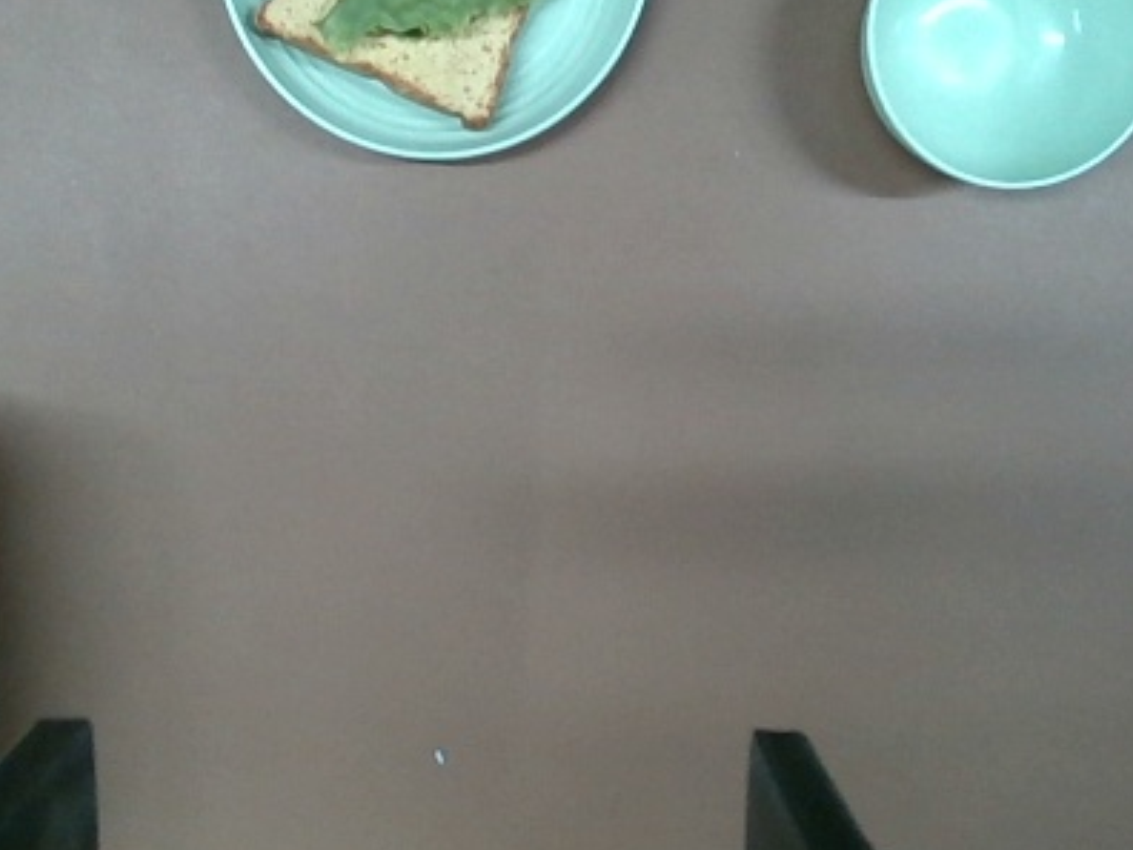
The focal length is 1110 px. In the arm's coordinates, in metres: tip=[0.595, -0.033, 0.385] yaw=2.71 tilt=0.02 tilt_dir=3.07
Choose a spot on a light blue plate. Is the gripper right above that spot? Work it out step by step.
Light blue plate: pixel (582, 27)
Going straight down, the gripper lands at: (461, 431)
Gap right in the image ≈ 0.061 m
Gap up in the image ≈ 0.191 m
Image right, in the arm's axes = (cos(yaw), sin(yaw)) = (cos(2.71), sin(2.71)) = (-0.908, 0.418)
Image up, in the arm's axes = (-sin(yaw), cos(yaw)) = (-0.418, -0.908)
Move = gap right * image right + gap up * image up = 0.061 * (-0.908, 0.418) + 0.191 * (-0.418, -0.908) = (-0.135, -0.148) m
Goal = tip + move = (0.595, -0.033) + (-0.135, -0.148) = (0.460, -0.181) m
Distance to move = sqrt((-0.135)^2 + (-0.148)^2) = 0.200 m
Lined up (within 0.02 m)? 0.200 >= 0.02, so no
